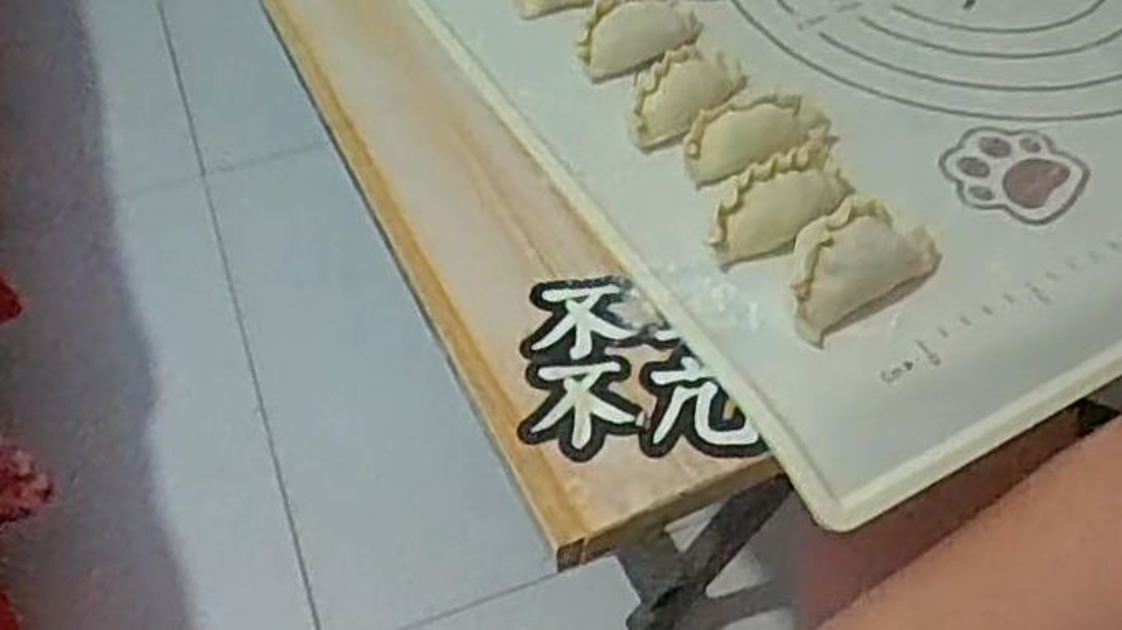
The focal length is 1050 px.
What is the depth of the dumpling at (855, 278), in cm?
34.7
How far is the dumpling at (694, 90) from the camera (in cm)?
40.8
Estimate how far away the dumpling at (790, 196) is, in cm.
36.7
